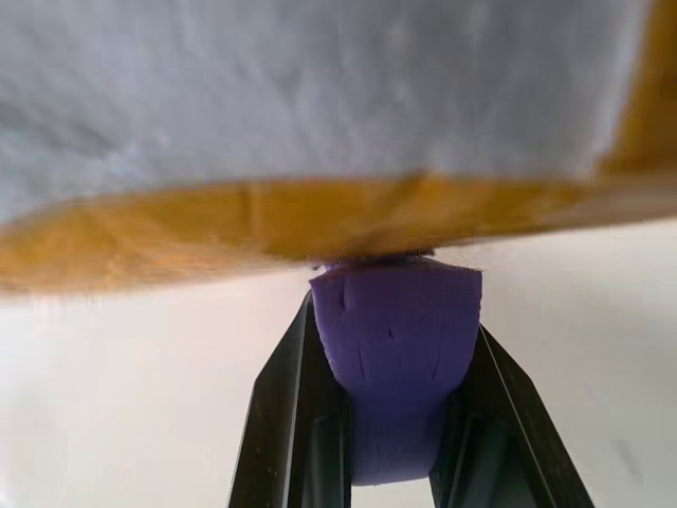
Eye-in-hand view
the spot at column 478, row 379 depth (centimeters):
6.6
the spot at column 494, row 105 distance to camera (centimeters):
6.2
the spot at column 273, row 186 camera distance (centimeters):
6.8
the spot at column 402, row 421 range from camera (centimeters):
6.8
